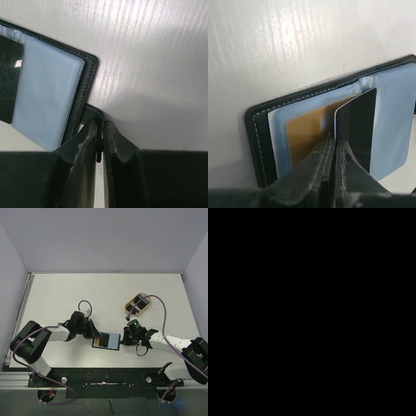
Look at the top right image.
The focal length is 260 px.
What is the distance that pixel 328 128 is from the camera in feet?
0.499

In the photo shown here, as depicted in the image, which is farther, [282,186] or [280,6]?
[280,6]

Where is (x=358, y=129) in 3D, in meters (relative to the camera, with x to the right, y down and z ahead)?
(0.031, 0.017, 0.167)

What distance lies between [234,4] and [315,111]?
0.213 feet

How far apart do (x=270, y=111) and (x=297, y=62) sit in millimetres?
28

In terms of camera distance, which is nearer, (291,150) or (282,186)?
(282,186)

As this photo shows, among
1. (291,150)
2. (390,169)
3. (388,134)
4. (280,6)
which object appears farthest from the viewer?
(390,169)

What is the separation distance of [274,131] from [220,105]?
0.099ft

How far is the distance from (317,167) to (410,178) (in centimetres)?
24.9

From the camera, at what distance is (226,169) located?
0.398 feet

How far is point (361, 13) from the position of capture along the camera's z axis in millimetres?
152

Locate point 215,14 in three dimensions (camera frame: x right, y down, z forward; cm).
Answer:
(-3.5, -3.3, 9.9)

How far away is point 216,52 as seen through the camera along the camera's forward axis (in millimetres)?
103

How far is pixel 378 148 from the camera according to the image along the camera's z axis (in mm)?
194

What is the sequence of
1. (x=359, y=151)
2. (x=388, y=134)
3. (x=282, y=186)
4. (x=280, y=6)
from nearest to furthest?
(x=282, y=186), (x=280, y=6), (x=359, y=151), (x=388, y=134)

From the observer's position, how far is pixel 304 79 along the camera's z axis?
0.137 metres

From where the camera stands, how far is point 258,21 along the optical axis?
0.111 metres

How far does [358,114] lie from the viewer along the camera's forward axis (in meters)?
0.163

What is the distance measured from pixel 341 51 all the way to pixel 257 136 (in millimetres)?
69

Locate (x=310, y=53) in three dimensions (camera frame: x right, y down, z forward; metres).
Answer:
(-0.001, -0.026, 0.135)

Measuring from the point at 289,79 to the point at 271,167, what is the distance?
47mm

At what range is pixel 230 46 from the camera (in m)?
0.106

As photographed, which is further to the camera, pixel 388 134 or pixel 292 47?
pixel 388 134
